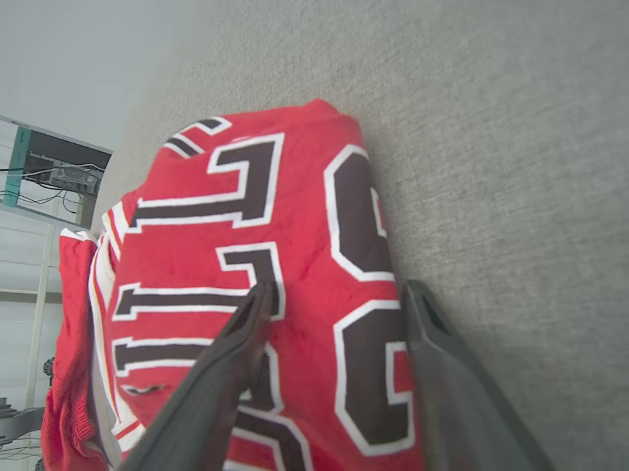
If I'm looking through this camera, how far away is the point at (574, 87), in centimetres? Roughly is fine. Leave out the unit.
7
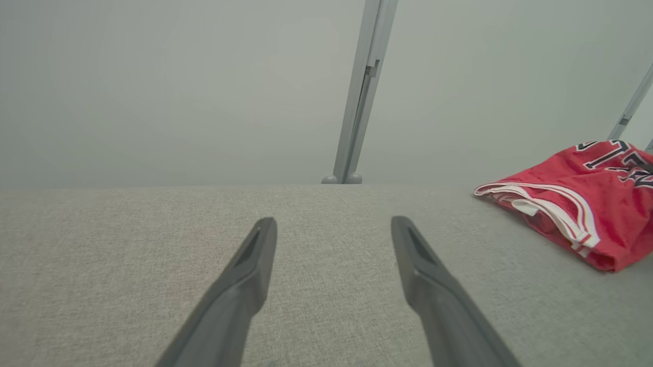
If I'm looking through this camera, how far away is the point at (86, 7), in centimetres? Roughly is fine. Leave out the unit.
42
